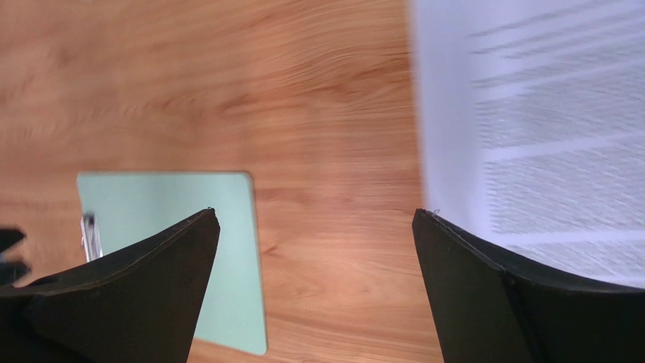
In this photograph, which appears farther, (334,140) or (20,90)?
(20,90)

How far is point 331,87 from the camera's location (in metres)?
0.312

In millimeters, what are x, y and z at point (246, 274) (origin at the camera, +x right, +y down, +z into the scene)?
(-88, 108, 389)

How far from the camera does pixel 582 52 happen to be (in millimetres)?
236

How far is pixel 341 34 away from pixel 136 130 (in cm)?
28.9

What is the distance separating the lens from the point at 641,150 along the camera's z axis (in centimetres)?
23.3

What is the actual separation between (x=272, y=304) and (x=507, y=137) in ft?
0.950

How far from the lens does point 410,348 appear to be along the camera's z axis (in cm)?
32.4

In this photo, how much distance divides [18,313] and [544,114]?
29.9 centimetres

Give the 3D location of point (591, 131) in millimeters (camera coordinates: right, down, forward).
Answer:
(192, -36, 241)

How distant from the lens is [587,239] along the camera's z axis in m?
0.253

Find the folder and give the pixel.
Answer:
[222, 250]

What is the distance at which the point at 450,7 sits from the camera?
0.263 m

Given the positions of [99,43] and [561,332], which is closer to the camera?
[561,332]

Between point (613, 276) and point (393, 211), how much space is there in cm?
16.6

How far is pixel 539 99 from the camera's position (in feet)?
0.821

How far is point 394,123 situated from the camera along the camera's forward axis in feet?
0.968

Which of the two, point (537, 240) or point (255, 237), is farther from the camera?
point (255, 237)
